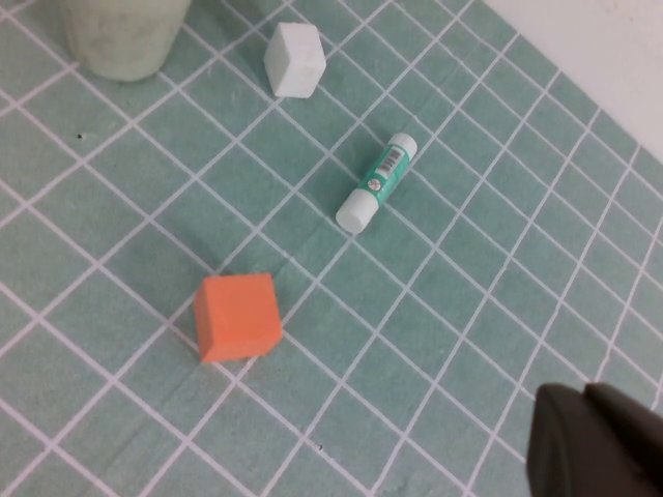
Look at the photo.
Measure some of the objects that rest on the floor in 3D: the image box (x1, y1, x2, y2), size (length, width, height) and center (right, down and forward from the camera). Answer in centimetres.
1. orange cube: [194, 273, 282, 362], [3.8, 3.8, 3.8], [-5.3, 3.9, 32.9] cm
2. green glue stick: [336, 134, 417, 234], [8.1, 2.1, 2.0], [2.9, -4.2, 41.5] cm
3. white block: [264, 23, 326, 98], [3.4, 2.8, 3.7], [-2.6, -12.1, 41.4] cm

